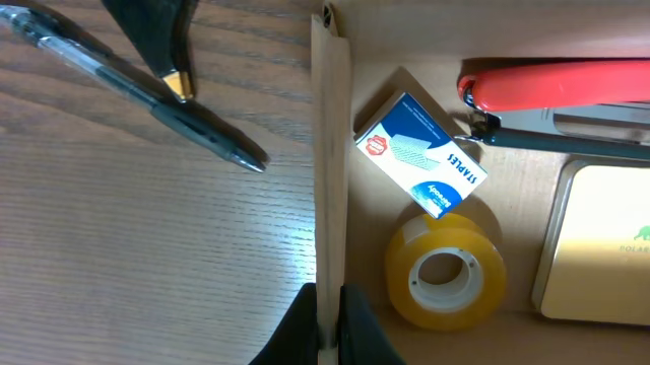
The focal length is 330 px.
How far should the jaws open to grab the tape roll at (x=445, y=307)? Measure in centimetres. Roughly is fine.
5 centimetres
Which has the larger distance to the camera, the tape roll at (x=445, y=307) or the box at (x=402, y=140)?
The tape roll
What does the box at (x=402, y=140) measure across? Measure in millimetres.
27 millimetres
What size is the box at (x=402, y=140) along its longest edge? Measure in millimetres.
52 millimetres
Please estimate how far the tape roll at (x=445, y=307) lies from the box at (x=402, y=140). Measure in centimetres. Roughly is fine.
9 centimetres
